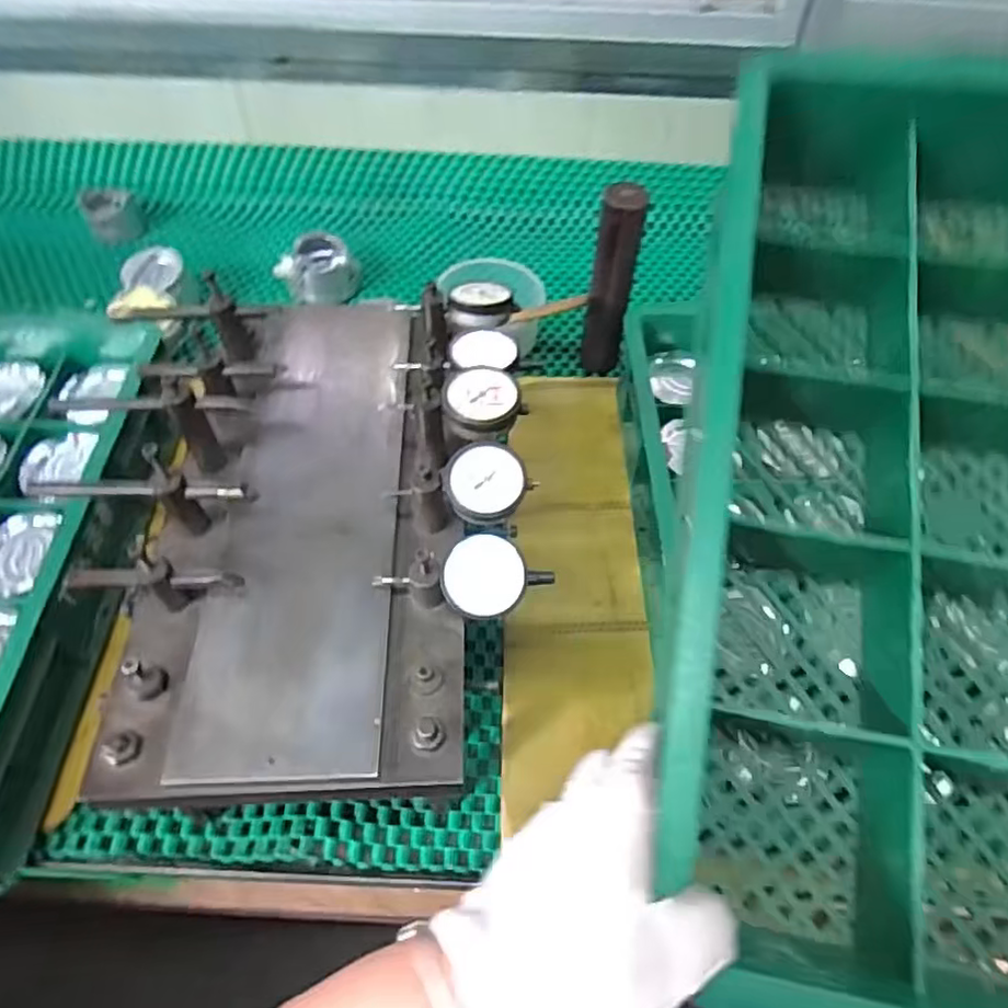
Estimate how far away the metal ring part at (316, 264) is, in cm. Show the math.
Opposite edges: (272, 268), (360, 268)
Physical span ≈ 11.3 cm
Apparent span = 360 - 272 = 88 px
Focal length ≈ 680 px
Distance = focal length * physical span / apparent span = 680 * 11.3 / 88 = 87.3 cm
